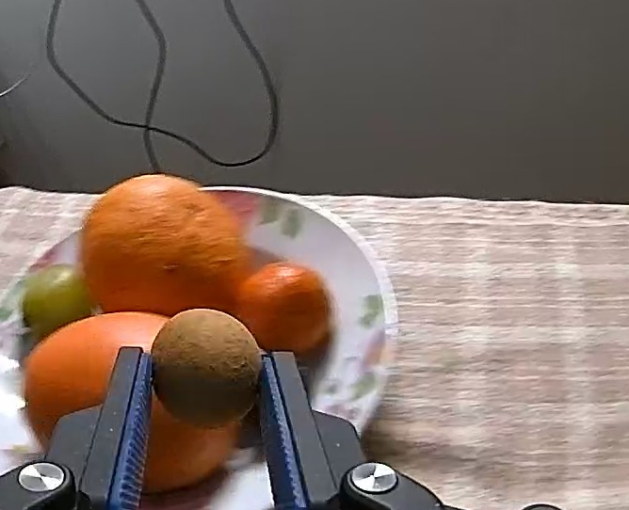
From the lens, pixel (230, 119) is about 62.0 cm away.
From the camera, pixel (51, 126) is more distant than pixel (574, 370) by 42.8 cm.
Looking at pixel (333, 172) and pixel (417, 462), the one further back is pixel (333, 172).
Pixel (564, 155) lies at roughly 59.5 cm from the camera.
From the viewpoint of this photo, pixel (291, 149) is 64.5 cm away.
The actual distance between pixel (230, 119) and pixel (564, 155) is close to 37.4 cm.
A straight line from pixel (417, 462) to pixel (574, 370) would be 7.9 cm long.
